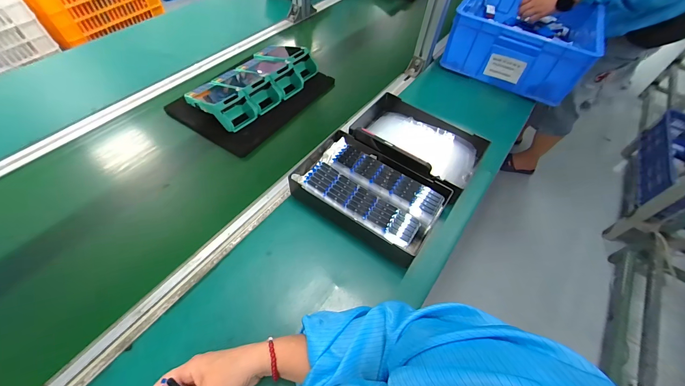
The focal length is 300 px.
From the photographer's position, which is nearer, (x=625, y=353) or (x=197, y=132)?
(x=197, y=132)

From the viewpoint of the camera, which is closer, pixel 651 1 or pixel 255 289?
pixel 255 289

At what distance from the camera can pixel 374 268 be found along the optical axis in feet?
1.684

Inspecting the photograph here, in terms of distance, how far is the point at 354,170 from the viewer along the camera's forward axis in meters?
0.546

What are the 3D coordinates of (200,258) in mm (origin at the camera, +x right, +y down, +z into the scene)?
(-233, 107, 497)

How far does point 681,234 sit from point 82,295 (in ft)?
7.239

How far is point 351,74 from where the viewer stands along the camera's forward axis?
140.7 cm

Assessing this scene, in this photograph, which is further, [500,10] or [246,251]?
[500,10]

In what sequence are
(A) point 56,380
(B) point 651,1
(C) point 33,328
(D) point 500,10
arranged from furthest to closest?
(D) point 500,10
(B) point 651,1
(C) point 33,328
(A) point 56,380

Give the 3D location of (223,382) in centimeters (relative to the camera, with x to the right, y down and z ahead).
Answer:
(-13.5, 21.5, 34.4)

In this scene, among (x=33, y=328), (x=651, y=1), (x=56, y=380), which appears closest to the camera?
(x=56, y=380)

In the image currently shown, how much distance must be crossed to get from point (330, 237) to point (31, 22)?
1400 mm

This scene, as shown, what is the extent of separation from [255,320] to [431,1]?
0.776 meters

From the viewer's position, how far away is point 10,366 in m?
0.483

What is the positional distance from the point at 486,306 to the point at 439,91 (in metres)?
1.270

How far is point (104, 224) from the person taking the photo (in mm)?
577

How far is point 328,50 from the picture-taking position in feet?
4.676

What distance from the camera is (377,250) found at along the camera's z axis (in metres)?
0.524

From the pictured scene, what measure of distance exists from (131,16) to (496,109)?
1.580 meters

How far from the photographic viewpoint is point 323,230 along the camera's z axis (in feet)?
1.784

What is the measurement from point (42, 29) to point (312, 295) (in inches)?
56.94

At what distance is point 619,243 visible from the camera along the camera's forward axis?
1.312 meters

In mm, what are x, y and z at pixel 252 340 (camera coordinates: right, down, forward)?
(-129, 212, 435)
